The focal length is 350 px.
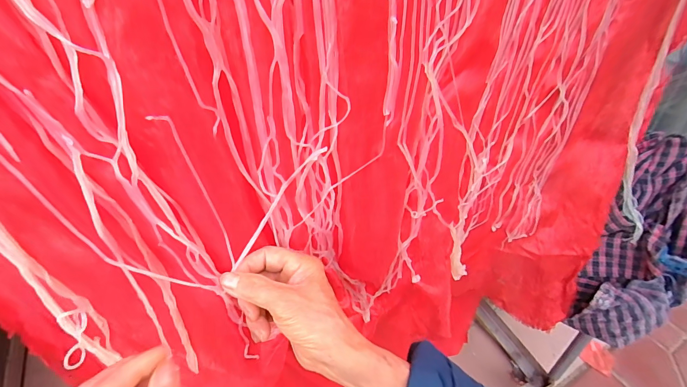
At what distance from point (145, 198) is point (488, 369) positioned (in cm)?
115.8

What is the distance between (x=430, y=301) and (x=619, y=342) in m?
0.307

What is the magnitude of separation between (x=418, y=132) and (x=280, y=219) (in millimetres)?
147

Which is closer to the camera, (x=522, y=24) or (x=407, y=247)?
(x=522, y=24)

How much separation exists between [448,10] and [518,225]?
319 mm

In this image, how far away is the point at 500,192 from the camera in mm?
419

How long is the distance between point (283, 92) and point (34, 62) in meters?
0.128

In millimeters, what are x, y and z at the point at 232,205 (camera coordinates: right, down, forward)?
(-86, 9, 273)

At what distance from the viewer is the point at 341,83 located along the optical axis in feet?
0.844

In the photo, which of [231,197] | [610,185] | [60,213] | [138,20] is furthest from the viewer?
[610,185]

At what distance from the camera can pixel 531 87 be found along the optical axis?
0.337 meters

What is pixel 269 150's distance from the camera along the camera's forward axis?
0.262 m

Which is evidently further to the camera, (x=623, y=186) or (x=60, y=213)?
(x=623, y=186)

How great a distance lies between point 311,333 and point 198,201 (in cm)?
12.8

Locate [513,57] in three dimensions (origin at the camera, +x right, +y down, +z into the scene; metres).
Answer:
(0.148, -0.119, 0.308)

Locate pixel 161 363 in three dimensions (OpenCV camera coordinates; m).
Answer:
(-0.118, 0.110, 0.228)

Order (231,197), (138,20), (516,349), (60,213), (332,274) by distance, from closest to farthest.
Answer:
(138,20), (60,213), (231,197), (332,274), (516,349)

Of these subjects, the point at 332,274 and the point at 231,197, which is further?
the point at 332,274

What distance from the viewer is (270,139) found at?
0.256 metres

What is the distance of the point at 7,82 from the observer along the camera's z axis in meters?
0.168

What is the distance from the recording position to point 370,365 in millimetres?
276

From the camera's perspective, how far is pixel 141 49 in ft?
0.610

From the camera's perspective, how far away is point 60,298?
10.12 inches
